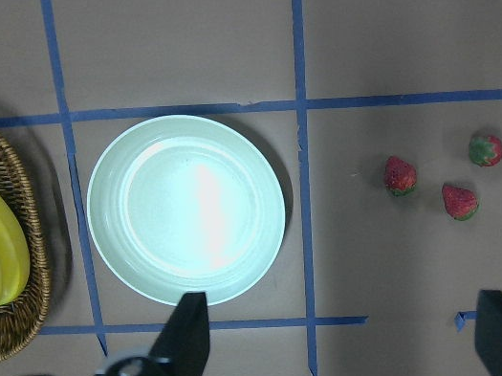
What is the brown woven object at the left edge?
A wicker basket
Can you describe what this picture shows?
A pale green-blue plate sits on a grey surface marked with blue lines, with three strawberries to its right, a woven basket holding something yellow at the left, and dark gripper fingers at the bottom.
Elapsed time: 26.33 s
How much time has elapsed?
The elapsed time is 26.33 s.
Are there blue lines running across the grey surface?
Yes, blue lines cross the grey surface.
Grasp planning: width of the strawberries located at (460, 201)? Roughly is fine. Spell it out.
Three centimetres.
